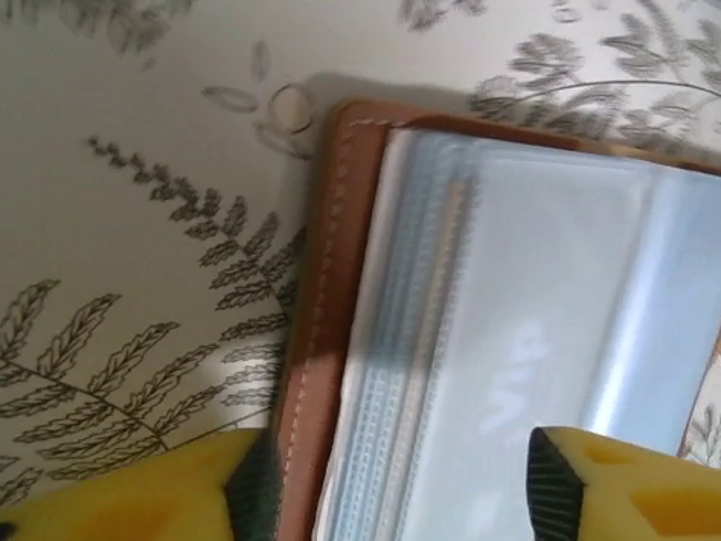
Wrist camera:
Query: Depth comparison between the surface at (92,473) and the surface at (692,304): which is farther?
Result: It would be the surface at (692,304).
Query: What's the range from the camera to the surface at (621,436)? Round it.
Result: 16cm or so.
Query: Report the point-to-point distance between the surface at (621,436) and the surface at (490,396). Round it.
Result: Around 6cm.
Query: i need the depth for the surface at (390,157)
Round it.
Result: About 9cm.
